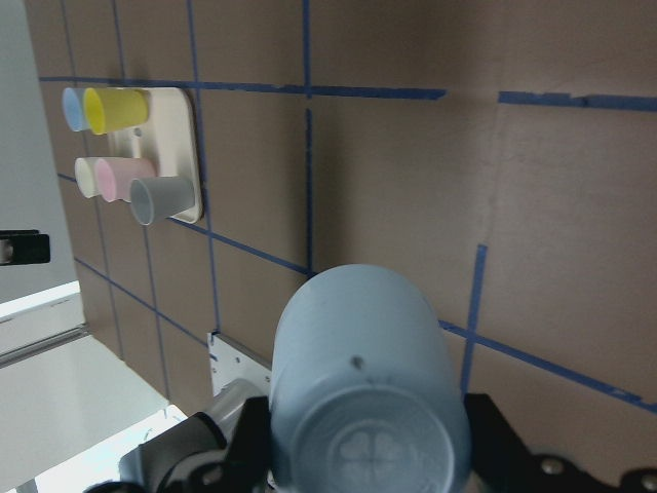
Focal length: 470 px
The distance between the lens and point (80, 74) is 99.3 cm.
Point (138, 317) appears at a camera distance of 113.9 cm.
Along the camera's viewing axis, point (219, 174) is 74.0 cm out.
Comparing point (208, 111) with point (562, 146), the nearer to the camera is point (562, 146).
